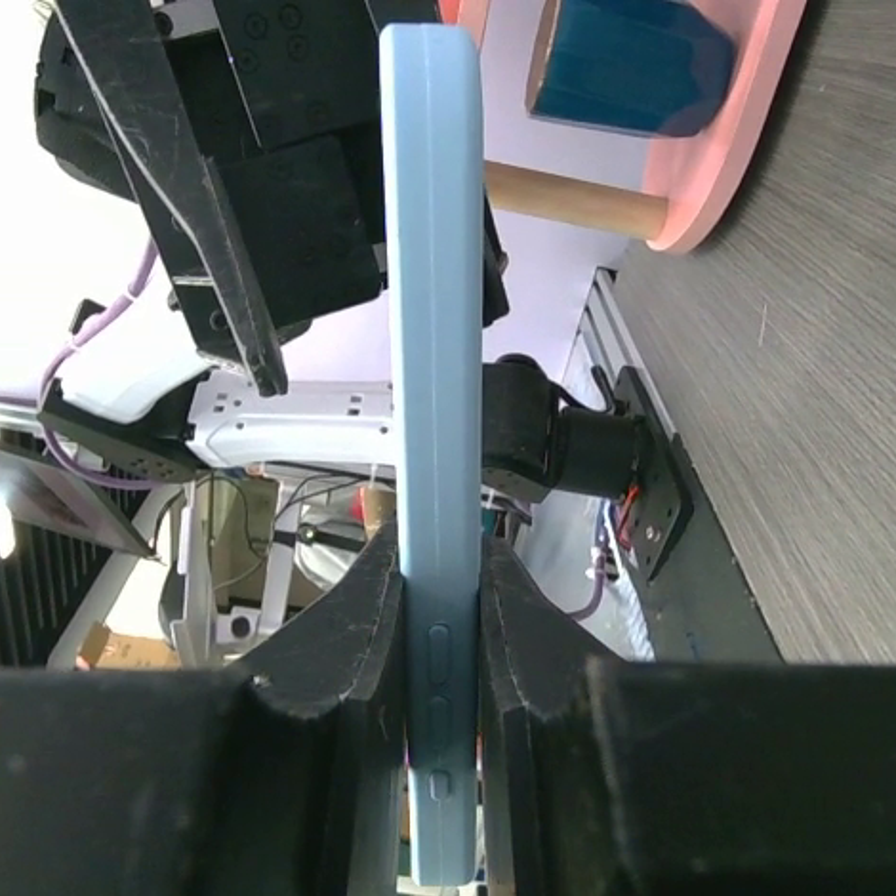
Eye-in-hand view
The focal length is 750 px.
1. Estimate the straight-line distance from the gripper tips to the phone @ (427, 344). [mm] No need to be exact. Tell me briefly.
roughly 63 mm
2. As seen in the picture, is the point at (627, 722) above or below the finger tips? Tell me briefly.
In the picture, the point at (627, 722) is below the finger tips.
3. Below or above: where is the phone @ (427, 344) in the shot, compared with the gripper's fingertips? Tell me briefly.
In the shot, the phone @ (427, 344) is above the gripper's fingertips.
